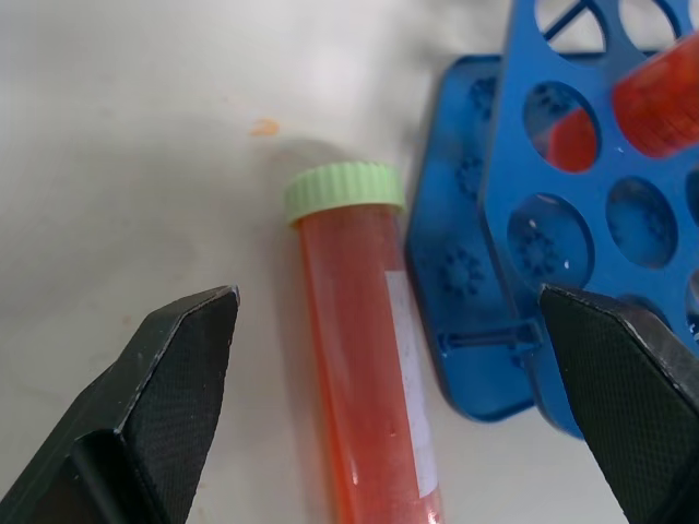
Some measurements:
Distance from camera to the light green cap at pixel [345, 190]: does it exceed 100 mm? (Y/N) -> Y
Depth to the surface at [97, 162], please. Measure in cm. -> 12.1 cm
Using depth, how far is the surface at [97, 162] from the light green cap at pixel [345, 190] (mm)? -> 71 mm
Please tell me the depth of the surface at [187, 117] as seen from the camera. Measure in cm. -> 13.3 cm
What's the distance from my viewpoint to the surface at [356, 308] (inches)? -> 4.6 in
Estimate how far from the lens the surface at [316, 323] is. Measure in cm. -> 12.6 cm
